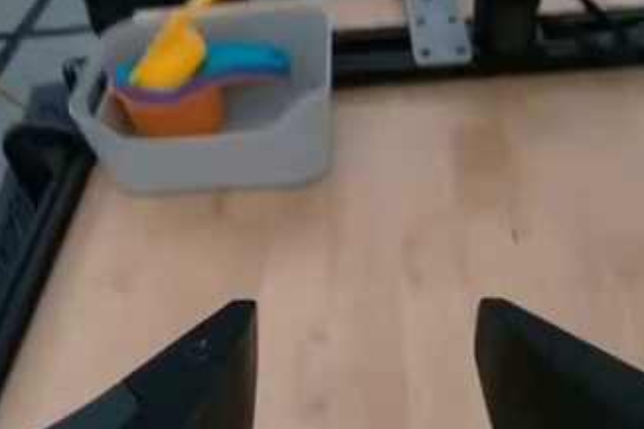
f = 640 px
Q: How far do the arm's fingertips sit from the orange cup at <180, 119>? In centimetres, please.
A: Approx. 43.3 centimeters.
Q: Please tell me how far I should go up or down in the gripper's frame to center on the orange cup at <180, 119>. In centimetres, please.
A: Down by 3.9 centimeters.
